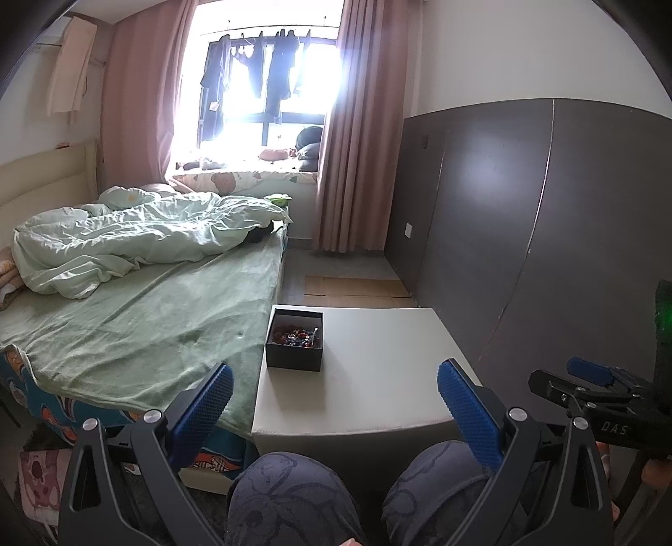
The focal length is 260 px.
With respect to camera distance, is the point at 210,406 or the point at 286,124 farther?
the point at 286,124

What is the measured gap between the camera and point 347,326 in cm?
60.8

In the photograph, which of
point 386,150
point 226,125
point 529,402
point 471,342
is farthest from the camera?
point 226,125

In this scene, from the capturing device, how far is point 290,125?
2.401 metres

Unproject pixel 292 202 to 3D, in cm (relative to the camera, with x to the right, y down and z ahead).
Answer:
(-35.0, -67.4, 193.5)

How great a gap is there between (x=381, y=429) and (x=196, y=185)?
2118 millimetres

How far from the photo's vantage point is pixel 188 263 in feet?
2.635

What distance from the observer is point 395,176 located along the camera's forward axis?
1.845 metres

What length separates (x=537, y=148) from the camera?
56.8 cm

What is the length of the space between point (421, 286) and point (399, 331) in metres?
0.968

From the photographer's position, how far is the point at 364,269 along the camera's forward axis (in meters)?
1.928

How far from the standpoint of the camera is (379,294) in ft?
5.339

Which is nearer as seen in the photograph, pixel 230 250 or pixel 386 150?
pixel 230 250

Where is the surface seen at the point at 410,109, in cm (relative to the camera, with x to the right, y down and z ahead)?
(57.2, -137.9, 159.4)

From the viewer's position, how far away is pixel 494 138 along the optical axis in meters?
0.777

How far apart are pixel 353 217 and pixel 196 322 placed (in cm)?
157.8

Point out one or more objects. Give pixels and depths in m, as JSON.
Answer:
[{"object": "black open box", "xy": [295, 340], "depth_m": 0.491}, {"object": "dark grey wall panel", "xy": [546, 231], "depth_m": 0.596}, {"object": "bed", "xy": [147, 319], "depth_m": 0.514}, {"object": "white low table", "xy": [378, 370], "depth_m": 0.494}]

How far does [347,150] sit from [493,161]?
43.68 inches
